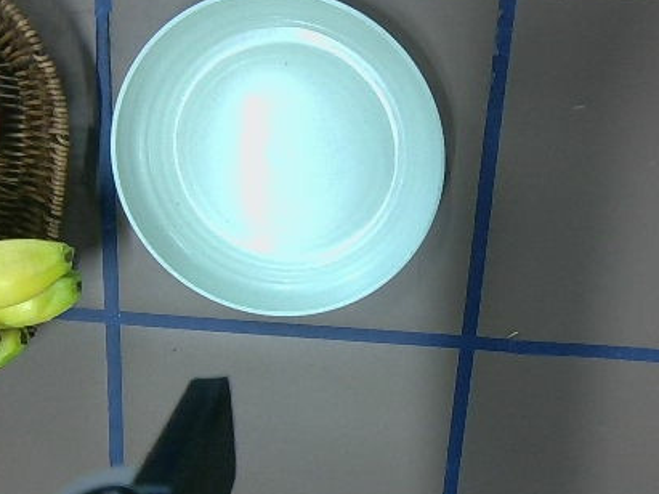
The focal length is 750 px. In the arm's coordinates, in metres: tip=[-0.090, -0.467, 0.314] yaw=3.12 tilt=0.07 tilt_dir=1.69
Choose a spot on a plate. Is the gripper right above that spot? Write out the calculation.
Plate: pixel (278, 130)
Where the gripper would land: (428, 138)
Gap right in the image ≈ -0.090 m
Gap up in the image ≈ 0.004 m
Image right, in the arm's axes = (cos(yaw), sin(yaw)) = (cos(3.12), sin(3.12)) = (-1.000, 0.022)
Image up, in the arm's axes = (-sin(yaw), cos(yaw)) = (-0.022, -1.000)
Move = gap right * image right + gap up * image up = -0.090 * (-1.000, 0.022) + 0.004 * (-0.022, -1.000) = (0.090, -0.006) m
New position = tip + move = (-0.090, -0.467) + (0.090, -0.006) = (0.000, -0.473) m
Distance to move = sqrt(0.090^2 + (-0.006)^2) = 0.090 m
Lined up (within 0.02 m)? 0.090 >= 0.02, so no
